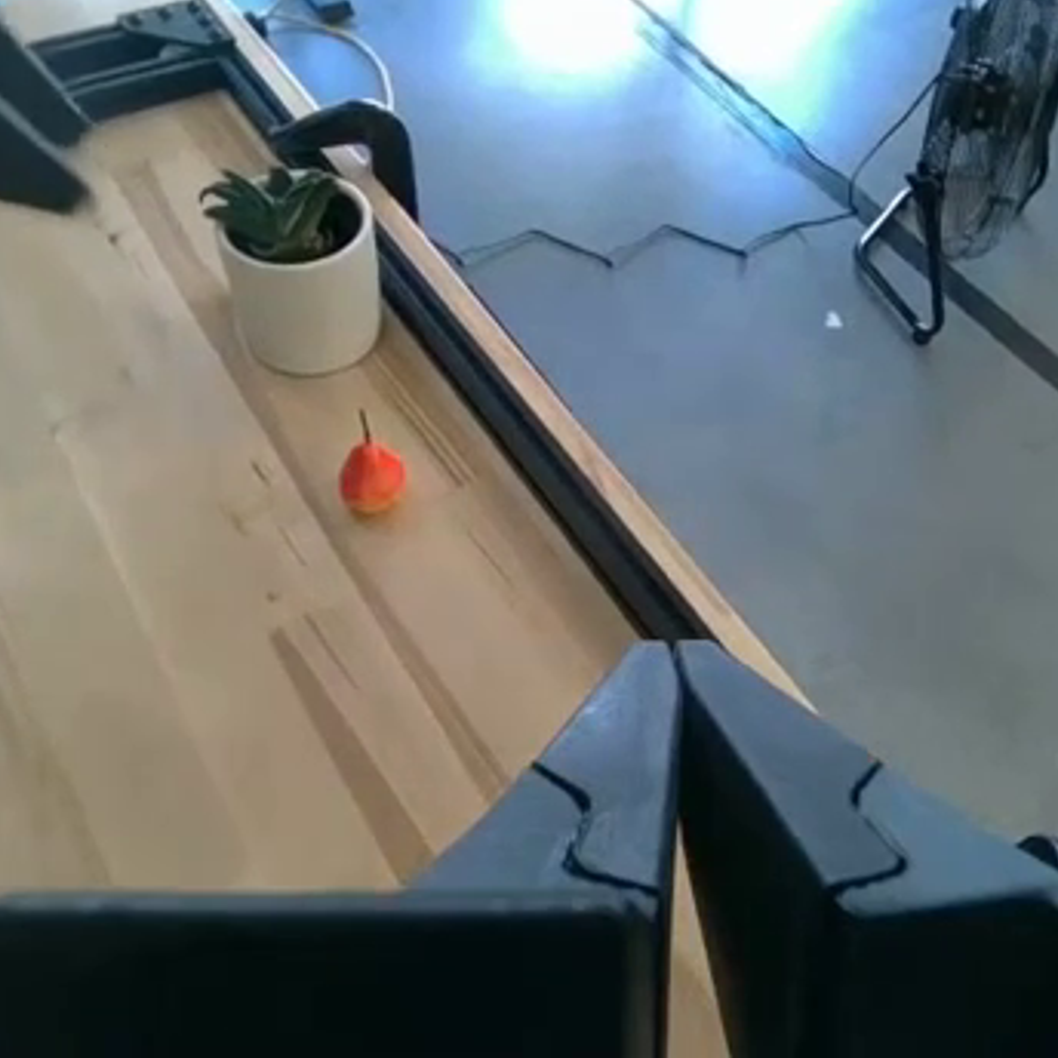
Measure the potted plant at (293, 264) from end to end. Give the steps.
Real span ≈ 10.3 cm
Edge pixels: (282, 167), (306, 374)
Span in pixels = √((306 − 282)² + (374 − 167)²) = 208 px
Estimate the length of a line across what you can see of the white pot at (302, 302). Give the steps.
Real span ≈ 7.3 cm
Edge pixels: (232, 296), (376, 267)
Span in pixels = √((376 − 232)² + (296 − 267)²) = 147 px
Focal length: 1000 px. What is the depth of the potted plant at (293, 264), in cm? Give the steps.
Depth = focal length × real span / span in pixels = 1000 × 10.3 / 208 = 49.5 cm
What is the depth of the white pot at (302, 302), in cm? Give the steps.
Depth = focal length × real span / span in pixels = 1000 × 7.3 / 147 = 49.7 cm
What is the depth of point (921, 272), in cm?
195.4
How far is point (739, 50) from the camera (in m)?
2.430
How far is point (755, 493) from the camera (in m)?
1.613
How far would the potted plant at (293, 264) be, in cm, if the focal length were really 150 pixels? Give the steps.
Depth = focal length × real span / span in pixels = 150 × 10.3 / 208 = 7.4 cm
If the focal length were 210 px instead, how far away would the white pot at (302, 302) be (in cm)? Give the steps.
Depth = focal length × real span / span in pixels = 210 × 7.3 / 147 = 10.4 cm
